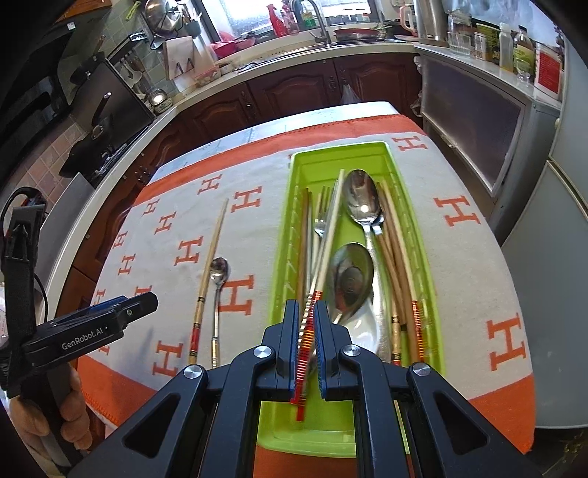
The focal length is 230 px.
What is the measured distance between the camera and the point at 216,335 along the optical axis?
0.206 metres

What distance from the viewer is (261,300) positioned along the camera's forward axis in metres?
0.217

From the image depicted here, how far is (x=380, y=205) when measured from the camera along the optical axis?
0.734 ft

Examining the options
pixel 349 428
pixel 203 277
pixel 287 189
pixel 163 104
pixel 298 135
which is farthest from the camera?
pixel 163 104

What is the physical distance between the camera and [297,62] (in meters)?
0.654

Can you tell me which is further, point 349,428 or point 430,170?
point 430,170

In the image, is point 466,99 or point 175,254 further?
point 466,99

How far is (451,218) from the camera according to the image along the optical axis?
0.208 metres

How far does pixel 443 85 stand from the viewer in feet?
1.692

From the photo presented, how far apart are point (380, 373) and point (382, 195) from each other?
8.01 inches

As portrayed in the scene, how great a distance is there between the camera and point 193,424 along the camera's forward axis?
4.6 cm

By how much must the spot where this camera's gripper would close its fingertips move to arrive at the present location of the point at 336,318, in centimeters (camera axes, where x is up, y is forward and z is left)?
(-1.6, 4.5, -2.5)

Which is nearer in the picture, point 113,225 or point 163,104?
point 113,225

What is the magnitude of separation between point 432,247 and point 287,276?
0.144 metres

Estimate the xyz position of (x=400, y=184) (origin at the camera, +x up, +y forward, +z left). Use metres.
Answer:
(0.066, 0.195, -0.092)

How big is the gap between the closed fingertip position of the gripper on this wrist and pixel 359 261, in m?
0.063

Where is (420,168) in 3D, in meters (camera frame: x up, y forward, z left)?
(0.114, 0.260, -0.158)

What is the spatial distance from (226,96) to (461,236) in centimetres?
100.4

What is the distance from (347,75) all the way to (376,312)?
0.948 m

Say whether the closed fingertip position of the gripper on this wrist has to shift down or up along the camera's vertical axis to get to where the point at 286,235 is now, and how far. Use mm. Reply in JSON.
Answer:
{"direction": "up", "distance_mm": 52}

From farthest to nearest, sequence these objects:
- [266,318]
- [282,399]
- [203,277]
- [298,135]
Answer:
[298,135] → [203,277] → [266,318] → [282,399]

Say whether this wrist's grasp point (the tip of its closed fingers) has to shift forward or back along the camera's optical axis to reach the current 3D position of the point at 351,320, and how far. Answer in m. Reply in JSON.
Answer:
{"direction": "forward", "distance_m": 0.043}

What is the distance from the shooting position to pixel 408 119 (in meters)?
0.346

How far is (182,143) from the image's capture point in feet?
2.742

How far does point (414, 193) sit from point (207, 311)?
10.78 inches

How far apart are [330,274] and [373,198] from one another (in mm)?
98

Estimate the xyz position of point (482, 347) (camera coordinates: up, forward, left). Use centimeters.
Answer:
(-7.9, 13.2, -15.0)
